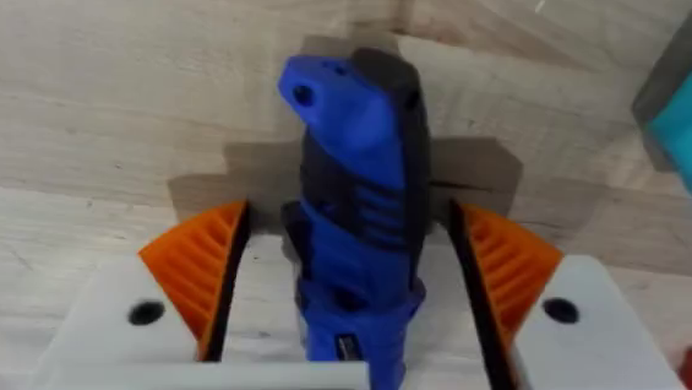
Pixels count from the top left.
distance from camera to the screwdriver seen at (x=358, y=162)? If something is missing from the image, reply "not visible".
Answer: 16 centimeters
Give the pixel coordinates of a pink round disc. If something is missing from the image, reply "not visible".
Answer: not visible
